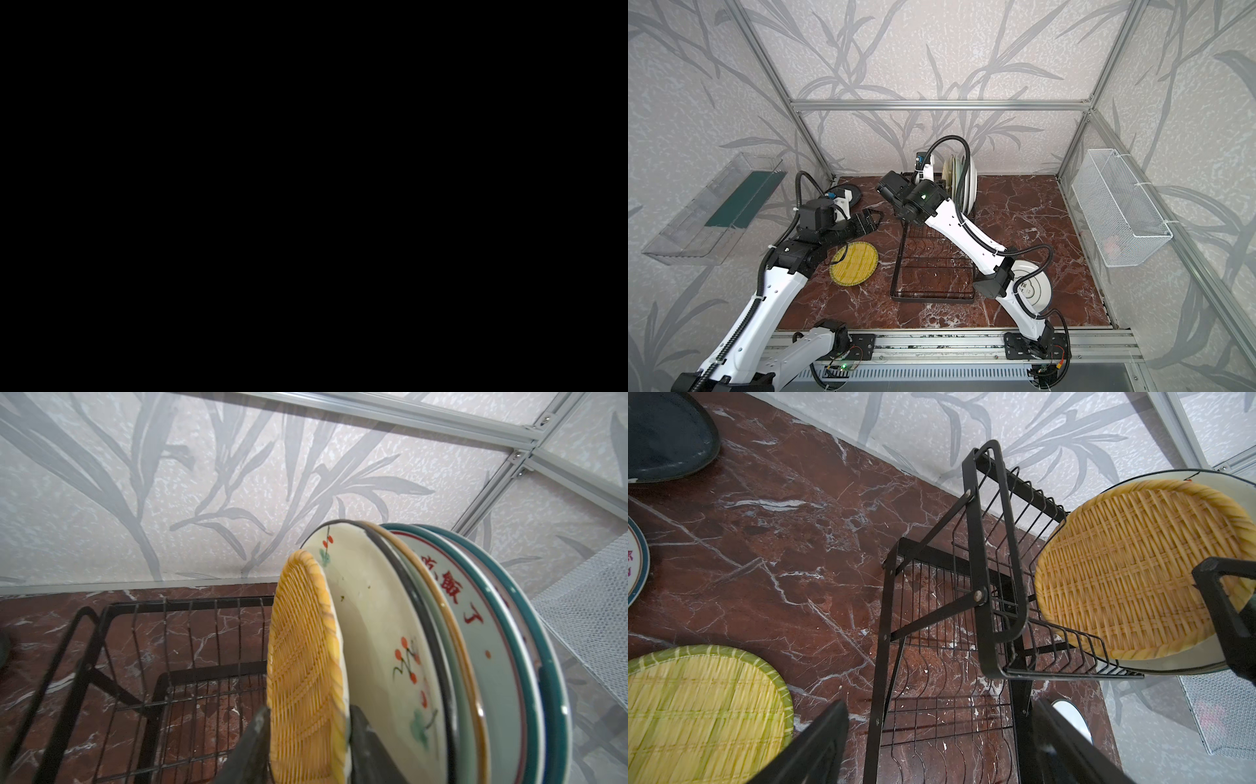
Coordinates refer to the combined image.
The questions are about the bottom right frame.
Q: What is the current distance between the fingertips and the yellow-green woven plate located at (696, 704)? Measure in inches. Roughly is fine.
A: 11 in
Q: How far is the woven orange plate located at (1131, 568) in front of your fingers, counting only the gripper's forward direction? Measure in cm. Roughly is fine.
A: 16 cm
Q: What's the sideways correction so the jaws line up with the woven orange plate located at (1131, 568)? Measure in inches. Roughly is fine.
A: right 8 in
